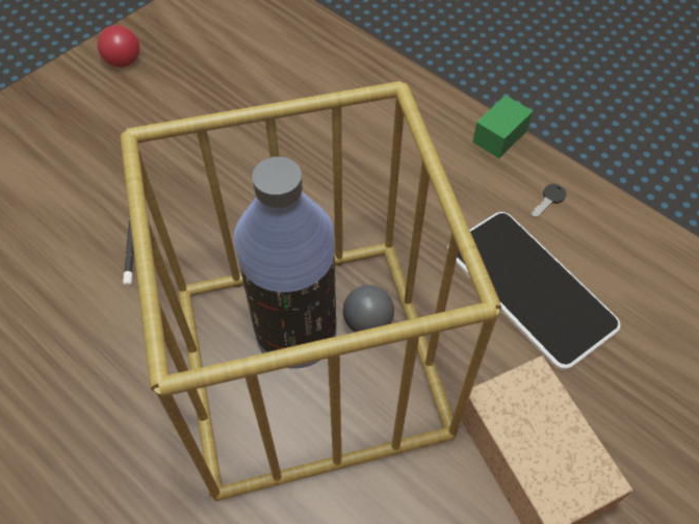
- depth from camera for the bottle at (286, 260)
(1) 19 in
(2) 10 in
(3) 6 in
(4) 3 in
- (1) 19 in
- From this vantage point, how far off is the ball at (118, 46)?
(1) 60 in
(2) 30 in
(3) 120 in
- (2) 30 in
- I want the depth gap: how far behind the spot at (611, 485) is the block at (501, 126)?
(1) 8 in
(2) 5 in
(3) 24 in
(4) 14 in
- (1) 8 in
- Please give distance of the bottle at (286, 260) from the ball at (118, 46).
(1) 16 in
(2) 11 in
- (1) 16 in
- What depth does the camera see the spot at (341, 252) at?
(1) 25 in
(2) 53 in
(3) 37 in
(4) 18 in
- (1) 25 in
